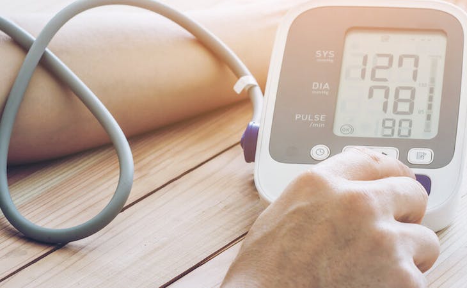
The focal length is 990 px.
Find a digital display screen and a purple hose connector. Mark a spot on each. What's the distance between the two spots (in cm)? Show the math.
Digital display screen: at (390, 84), depth ≈ 51.6 cm
Purple hose connector: at (250, 141), depth ≈ 52.0 cm
Gap in the image plane ≈ 7.9 cm
Depth gap = 52.0 - 51.6 = 0.4 cm
Total distance = √(gap in the image plane² + depth gap²) = √(7.9² + 0.4²) = 7.9 cm
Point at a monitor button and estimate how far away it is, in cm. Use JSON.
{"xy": [380, 150], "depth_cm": 50.2}
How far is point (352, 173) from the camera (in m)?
0.426
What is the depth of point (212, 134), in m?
0.586
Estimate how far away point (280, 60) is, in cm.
53.4
